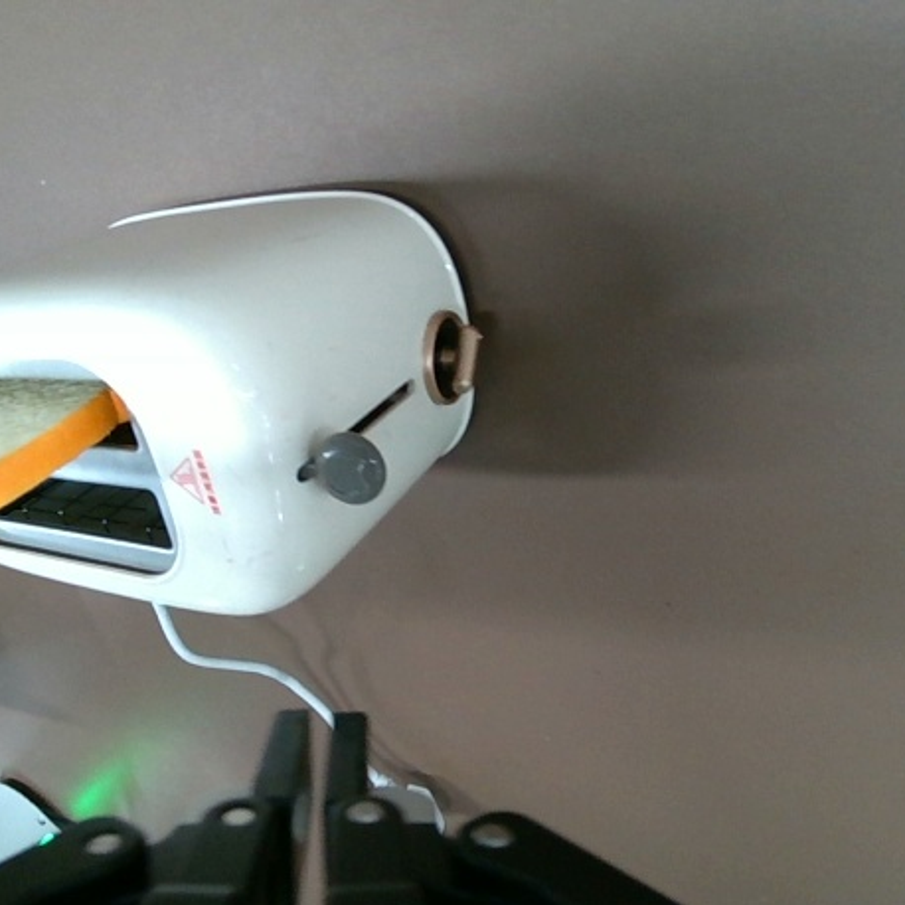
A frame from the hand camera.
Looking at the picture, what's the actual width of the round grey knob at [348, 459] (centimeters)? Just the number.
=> 2.4
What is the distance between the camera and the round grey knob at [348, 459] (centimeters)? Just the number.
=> 23.6
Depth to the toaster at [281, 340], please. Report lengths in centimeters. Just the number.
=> 24.3
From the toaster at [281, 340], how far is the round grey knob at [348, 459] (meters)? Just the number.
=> 0.044
